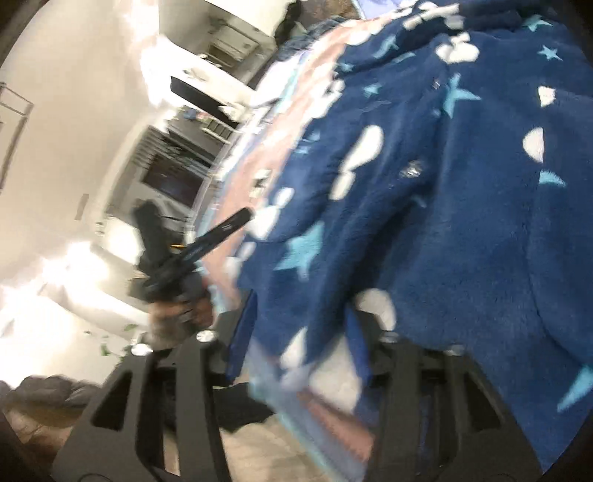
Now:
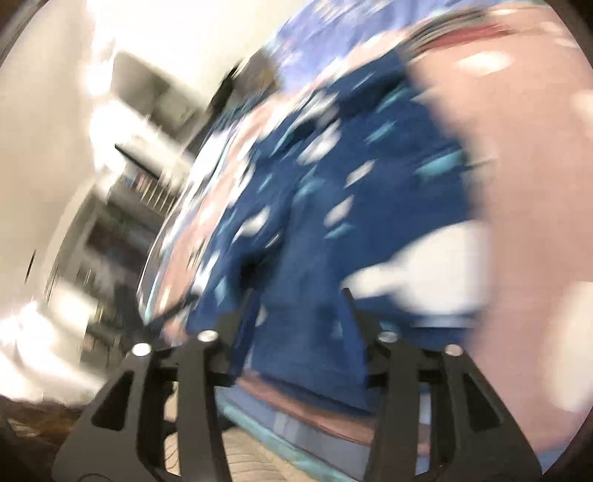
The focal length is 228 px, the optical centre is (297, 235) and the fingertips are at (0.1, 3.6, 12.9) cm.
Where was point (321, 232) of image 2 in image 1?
[507, 175]
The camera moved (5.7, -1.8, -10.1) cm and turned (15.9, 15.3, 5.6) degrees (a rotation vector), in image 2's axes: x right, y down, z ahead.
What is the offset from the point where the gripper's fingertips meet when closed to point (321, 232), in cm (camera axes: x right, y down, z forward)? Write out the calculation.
In image 1: (507, 175)
Lens distortion: too large to triangulate
Estimated depth ≈ 20.3 cm
Right of the camera = (x − centre x) × depth / focal length = (321 − 297) × 20.3 / 228 = 2.1 cm
Down from the camera = (y − centre y) × depth / focal length = (232 − 235) × 20.3 / 228 = -0.3 cm
Offset = (right, down, depth) − fingertips = (2.1, -0.3, 20.3) − (0.1, 3.6, 12.9) = (2.0, -3.9, 7.4) cm
Would closing now pinch that exact spot? no
